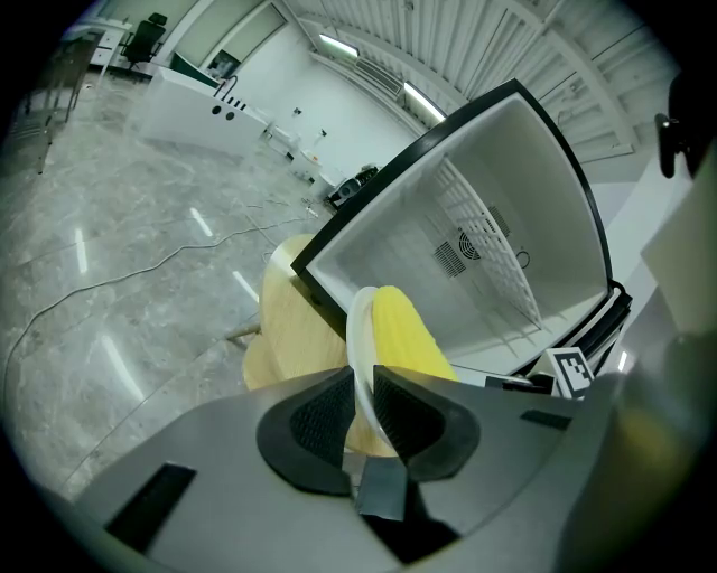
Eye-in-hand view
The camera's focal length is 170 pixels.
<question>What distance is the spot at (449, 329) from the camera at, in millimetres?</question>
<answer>445</answer>
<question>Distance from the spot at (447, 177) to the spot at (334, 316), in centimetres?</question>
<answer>29.3</answer>
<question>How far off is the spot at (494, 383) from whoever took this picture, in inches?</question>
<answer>4.7</answer>
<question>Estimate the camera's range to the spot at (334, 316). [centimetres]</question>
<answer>27.3</answer>
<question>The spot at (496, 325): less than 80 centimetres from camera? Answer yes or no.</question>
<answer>Yes</answer>
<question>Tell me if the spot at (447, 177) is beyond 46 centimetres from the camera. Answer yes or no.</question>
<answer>No</answer>
